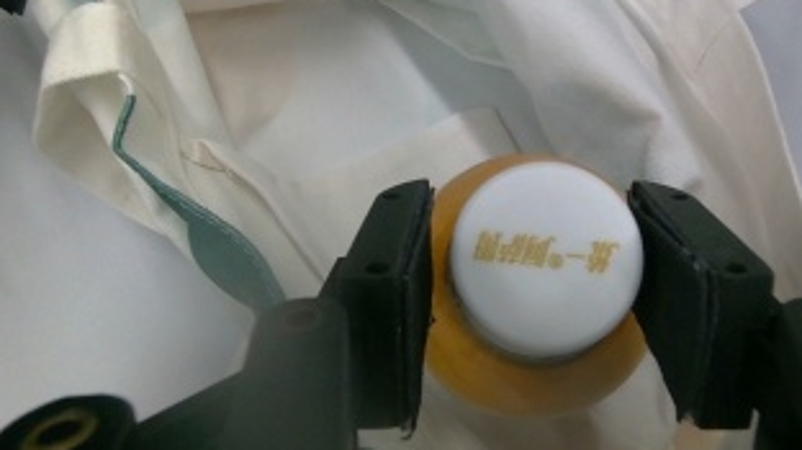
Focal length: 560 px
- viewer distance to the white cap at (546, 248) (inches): 3
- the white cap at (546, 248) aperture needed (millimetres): 30
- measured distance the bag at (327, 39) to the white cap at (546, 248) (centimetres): 22
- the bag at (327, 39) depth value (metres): 0.27
